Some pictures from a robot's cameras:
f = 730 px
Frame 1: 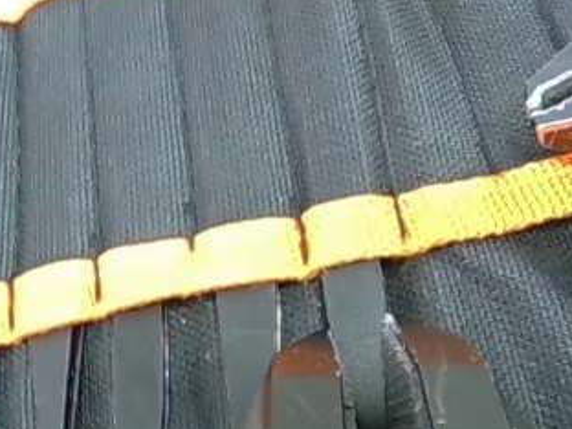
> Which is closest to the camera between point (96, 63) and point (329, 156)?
point (329, 156)
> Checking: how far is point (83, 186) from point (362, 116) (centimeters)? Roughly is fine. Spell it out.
five centimetres
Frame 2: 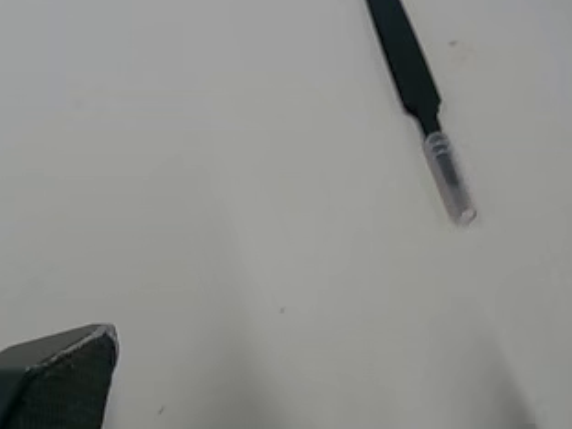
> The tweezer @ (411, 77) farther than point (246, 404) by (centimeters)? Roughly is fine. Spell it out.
six centimetres
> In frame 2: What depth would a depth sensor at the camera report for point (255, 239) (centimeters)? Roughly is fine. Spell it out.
fifteen centimetres
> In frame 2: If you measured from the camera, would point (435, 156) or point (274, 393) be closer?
point (274, 393)
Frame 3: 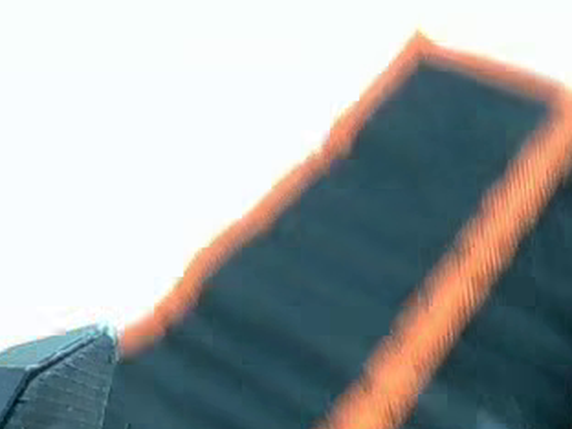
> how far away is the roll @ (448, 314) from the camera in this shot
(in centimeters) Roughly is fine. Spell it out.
nineteen centimetres
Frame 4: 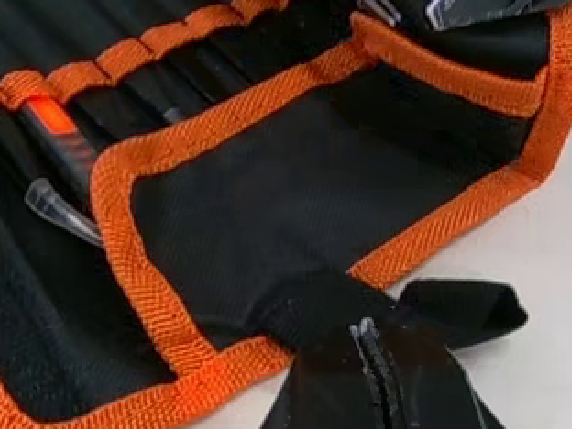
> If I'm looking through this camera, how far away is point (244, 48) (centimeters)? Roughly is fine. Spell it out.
twenty centimetres
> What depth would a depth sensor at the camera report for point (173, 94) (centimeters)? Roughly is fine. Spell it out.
nineteen centimetres
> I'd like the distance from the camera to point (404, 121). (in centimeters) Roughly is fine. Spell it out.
nineteen centimetres
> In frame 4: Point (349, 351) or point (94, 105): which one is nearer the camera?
point (349, 351)
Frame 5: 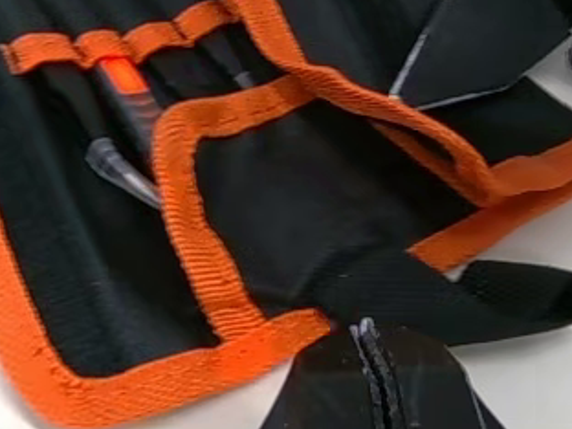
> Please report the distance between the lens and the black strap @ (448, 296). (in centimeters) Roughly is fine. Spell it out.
fourteen centimetres
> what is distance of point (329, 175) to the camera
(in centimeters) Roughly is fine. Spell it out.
seventeen centimetres
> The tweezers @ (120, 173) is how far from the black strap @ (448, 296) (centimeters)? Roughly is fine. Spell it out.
eight centimetres
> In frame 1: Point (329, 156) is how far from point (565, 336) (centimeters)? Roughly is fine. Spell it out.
four centimetres
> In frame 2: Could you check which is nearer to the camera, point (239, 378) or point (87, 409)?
point (87, 409)
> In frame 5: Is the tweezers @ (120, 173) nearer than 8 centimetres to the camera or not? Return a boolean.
false
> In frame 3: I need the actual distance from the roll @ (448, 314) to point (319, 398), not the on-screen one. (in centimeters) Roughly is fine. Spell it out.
four centimetres
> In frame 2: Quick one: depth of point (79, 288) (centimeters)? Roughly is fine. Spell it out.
fourteen centimetres
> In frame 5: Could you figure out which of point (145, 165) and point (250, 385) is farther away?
point (145, 165)
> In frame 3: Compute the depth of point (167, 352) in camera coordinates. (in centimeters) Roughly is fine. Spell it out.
twenty centimetres
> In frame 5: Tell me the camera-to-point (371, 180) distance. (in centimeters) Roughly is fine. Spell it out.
sixteen centimetres
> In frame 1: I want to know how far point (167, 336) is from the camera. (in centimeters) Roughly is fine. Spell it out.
ten centimetres
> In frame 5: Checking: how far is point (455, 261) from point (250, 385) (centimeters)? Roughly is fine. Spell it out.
five centimetres
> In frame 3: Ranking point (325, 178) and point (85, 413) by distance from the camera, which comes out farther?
point (325, 178)
